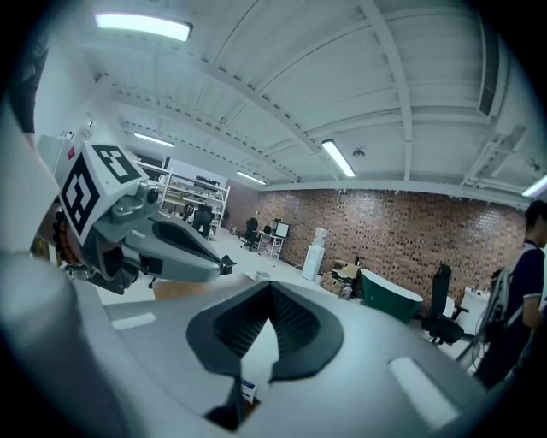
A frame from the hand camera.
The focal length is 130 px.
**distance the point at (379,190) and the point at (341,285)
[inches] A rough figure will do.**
97 in

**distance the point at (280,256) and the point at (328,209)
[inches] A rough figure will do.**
84 in

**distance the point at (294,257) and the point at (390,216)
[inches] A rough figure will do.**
110 in

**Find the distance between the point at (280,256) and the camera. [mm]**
4190 mm

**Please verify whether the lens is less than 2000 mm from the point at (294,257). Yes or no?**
no

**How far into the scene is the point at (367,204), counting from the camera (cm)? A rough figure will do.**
284 cm

